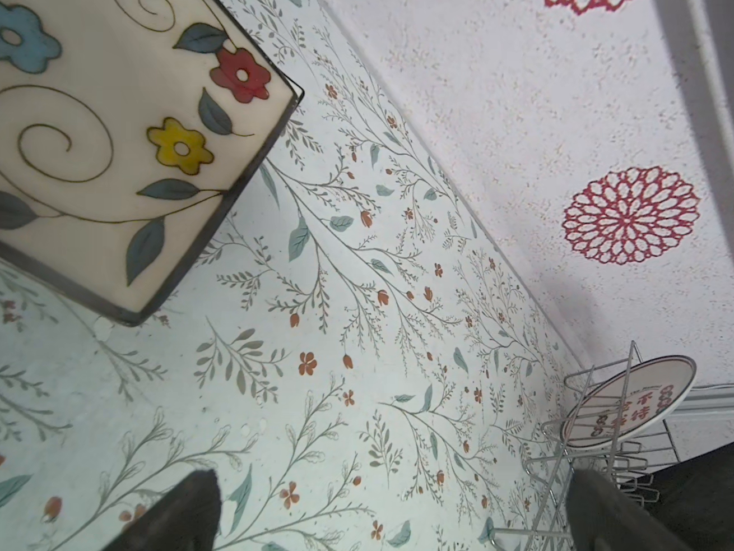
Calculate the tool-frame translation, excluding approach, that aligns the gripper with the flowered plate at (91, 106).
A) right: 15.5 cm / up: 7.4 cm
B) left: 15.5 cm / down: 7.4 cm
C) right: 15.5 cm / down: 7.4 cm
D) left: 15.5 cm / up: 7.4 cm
D

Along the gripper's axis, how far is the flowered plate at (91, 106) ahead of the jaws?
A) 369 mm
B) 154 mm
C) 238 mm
B

